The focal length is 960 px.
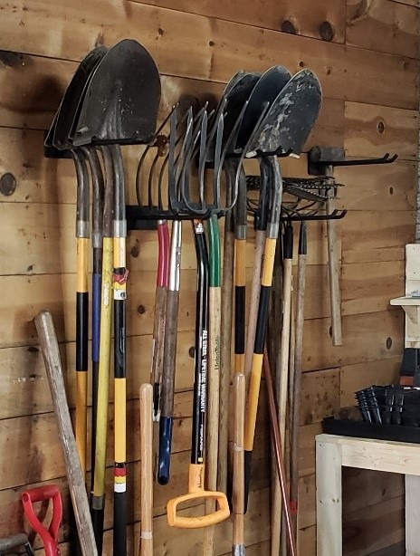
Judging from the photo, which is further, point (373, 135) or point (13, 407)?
point (373, 135)

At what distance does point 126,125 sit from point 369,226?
1097 mm

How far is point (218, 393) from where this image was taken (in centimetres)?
216

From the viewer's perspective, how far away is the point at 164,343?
2.07 m

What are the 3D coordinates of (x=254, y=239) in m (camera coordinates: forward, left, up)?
(2.42, -0.11, 0.10)

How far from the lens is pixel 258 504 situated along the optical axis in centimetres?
247

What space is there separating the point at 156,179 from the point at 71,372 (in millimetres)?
481

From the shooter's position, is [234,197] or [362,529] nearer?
[234,197]

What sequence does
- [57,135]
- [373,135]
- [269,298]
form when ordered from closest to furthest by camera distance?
[57,135] < [269,298] < [373,135]

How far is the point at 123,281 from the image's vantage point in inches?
75.4

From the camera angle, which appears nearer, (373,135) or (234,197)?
(234,197)

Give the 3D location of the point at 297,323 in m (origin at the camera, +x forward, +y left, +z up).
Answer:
(2.45, -0.22, -0.12)

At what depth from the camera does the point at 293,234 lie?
2510mm

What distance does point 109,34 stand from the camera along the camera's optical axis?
6.73 feet

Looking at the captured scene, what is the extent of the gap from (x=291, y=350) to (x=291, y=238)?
0.94 feet

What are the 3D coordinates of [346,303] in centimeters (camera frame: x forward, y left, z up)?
(271, -38, -7)

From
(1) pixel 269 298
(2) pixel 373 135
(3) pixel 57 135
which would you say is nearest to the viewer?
(3) pixel 57 135

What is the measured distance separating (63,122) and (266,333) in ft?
2.67

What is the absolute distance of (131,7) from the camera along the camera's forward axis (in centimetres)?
209

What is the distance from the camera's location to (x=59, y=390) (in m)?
1.86

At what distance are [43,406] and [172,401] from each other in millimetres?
281

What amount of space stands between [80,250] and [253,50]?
0.78 meters

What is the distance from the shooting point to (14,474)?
6.30 feet
